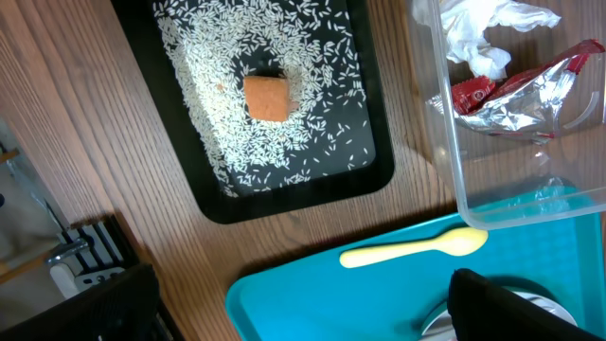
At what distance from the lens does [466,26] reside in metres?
0.222

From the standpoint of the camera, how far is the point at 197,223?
1.137ft

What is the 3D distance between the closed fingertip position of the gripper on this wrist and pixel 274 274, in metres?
0.284

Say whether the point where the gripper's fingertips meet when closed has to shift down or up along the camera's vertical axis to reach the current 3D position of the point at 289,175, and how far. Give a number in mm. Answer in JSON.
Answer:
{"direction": "up", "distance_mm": 29}

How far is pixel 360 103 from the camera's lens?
0.944 ft

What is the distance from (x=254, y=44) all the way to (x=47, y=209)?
5.074 feet

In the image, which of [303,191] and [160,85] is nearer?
[160,85]

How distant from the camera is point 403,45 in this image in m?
0.272

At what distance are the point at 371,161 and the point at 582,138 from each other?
0.202 m

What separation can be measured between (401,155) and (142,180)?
0.900 feet

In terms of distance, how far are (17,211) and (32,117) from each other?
1455 mm

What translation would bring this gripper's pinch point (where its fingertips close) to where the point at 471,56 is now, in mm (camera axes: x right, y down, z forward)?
(124, -119, 130)

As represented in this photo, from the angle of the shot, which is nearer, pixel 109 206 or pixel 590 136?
pixel 590 136

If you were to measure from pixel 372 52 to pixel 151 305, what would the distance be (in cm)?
23.8

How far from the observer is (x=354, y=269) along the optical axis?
354 mm

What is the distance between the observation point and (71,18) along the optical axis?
276mm

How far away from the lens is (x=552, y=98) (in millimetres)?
263

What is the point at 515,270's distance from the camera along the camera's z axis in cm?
34.3

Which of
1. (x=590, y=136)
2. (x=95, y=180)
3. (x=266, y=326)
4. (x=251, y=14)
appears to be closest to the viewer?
(x=251, y=14)

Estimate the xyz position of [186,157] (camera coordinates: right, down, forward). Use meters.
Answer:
(-0.110, -0.013, 0.287)

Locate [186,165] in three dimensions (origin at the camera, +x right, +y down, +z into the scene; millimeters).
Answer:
(-109, -6, 285)

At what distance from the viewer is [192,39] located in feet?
0.899

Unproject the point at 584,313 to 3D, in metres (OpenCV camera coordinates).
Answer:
(0.329, 0.166, 0.358)

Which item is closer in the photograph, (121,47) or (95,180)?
(121,47)

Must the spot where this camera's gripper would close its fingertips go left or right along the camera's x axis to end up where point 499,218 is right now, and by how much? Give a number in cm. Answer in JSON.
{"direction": "right", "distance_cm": 14.5}

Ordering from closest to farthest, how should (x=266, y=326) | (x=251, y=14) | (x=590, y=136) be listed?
(x=251, y=14), (x=590, y=136), (x=266, y=326)

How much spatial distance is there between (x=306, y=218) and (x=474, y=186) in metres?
0.178
